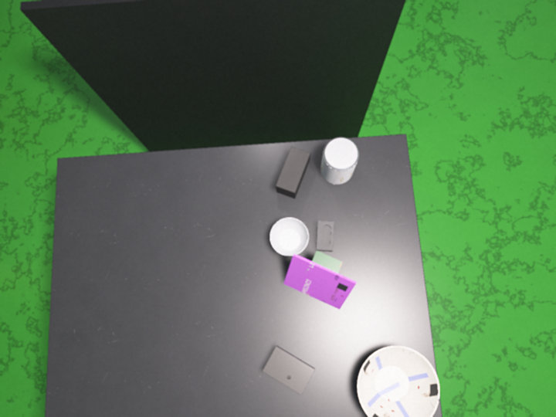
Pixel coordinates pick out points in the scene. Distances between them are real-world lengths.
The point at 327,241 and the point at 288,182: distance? About 15.5cm
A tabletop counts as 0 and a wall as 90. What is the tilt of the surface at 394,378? About 0 degrees
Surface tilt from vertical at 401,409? About 37 degrees
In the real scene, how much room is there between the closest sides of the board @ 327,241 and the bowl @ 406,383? About 22.5cm
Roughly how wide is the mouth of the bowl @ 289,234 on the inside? About 8.0cm
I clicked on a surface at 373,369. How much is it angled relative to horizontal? About 53 degrees
